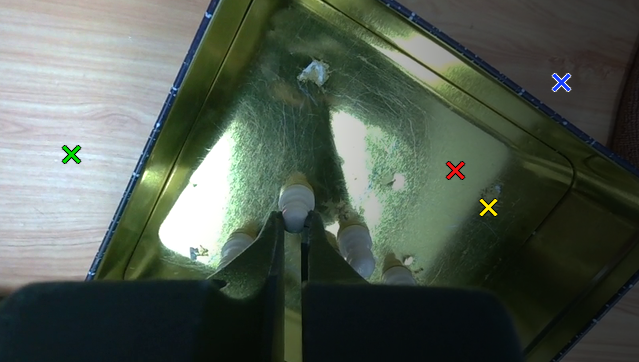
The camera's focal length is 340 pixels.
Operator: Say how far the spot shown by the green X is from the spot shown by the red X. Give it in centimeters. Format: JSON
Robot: {"answer_cm": 17.9}
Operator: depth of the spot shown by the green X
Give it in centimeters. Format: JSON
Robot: {"answer_cm": 15.4}
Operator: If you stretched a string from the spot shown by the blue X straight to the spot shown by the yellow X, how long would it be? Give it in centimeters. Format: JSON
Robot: {"answer_cm": 6.5}
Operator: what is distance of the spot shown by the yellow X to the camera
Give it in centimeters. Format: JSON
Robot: {"answer_cm": 16.9}
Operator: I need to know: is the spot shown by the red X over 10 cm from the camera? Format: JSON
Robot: {"answer": true}
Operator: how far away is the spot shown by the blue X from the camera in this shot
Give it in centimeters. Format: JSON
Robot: {"answer_cm": 15.6}
